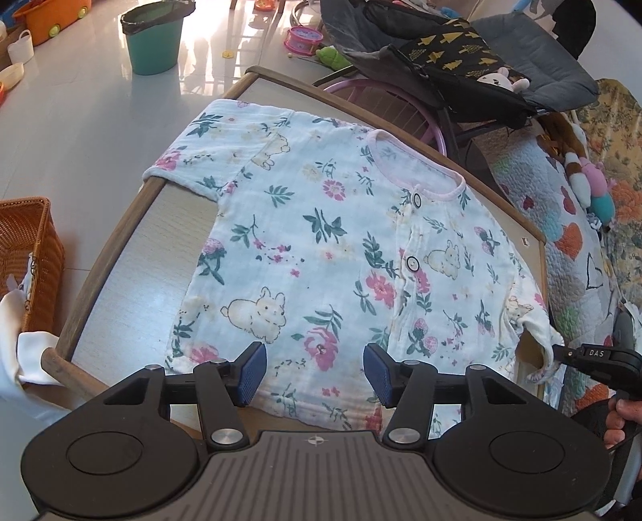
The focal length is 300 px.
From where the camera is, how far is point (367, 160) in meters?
0.31

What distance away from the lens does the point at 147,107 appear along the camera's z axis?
77.5 cm

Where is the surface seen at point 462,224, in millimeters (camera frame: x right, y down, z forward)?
(166, -60, 318)

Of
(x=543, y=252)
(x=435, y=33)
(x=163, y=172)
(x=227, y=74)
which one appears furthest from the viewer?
(x=227, y=74)

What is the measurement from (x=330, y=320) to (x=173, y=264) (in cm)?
13.2

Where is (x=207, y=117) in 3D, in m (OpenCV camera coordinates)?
(-0.118, -0.166, 0.265)

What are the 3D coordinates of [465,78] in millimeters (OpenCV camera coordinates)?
(331, -451, 511)

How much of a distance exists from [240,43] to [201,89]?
0.46m

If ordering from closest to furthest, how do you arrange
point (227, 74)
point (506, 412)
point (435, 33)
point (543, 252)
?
point (506, 412), point (543, 252), point (435, 33), point (227, 74)

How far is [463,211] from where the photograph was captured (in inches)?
12.85

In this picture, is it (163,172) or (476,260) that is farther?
(476,260)

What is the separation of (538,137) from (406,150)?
0.85 meters

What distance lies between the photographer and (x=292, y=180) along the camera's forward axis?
0.27 m

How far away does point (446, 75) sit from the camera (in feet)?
1.61

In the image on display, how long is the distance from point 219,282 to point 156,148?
766 millimetres

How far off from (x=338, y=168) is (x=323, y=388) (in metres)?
0.21

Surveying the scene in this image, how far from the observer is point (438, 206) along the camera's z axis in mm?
313

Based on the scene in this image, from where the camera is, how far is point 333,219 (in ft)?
0.88

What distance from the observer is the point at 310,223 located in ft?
0.85

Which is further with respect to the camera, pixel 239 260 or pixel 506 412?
pixel 239 260

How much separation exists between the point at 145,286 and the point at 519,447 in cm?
23.7

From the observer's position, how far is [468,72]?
27.02 inches
